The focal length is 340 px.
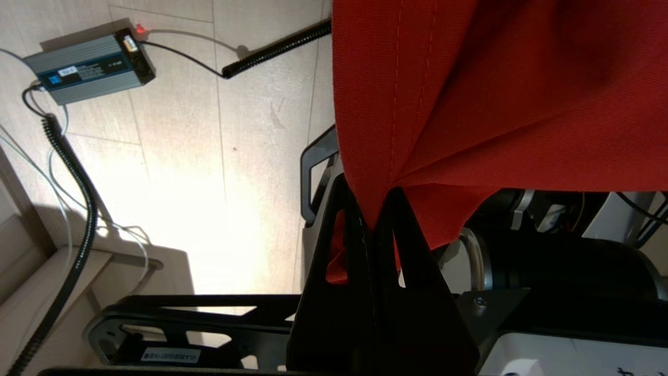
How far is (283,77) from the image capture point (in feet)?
2.330

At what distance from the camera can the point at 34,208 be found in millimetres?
1063

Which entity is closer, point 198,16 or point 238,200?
point 198,16

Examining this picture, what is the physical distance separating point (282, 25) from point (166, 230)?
72.8 centimetres

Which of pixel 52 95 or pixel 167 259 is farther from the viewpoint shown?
pixel 167 259

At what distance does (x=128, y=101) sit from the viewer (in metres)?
0.790

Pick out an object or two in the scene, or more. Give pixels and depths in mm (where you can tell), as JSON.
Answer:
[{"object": "grey metal box-shaped charger", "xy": [88, 67], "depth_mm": 731}, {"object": "coiled black cable", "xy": [277, 49]}]

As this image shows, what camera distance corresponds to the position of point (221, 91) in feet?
2.449

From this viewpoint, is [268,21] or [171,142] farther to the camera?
[171,142]

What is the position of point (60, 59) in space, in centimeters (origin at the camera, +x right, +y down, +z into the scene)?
(-59.0, -28.5, 72.6)

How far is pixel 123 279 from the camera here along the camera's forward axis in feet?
3.910

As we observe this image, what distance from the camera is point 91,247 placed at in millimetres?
1123

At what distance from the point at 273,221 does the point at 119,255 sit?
0.587 metres

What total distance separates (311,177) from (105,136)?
2.008 ft

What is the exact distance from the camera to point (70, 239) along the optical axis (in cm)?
111.4

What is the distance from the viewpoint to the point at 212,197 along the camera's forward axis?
0.942 meters

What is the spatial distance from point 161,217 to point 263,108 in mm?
516

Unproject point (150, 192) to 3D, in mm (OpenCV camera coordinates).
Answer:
(-520, 2, 958)
